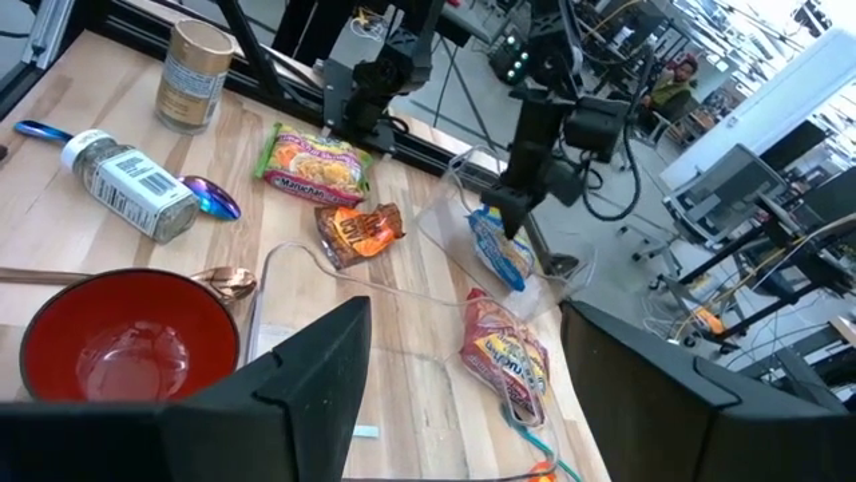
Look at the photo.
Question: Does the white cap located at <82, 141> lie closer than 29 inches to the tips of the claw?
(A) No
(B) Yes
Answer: (B)

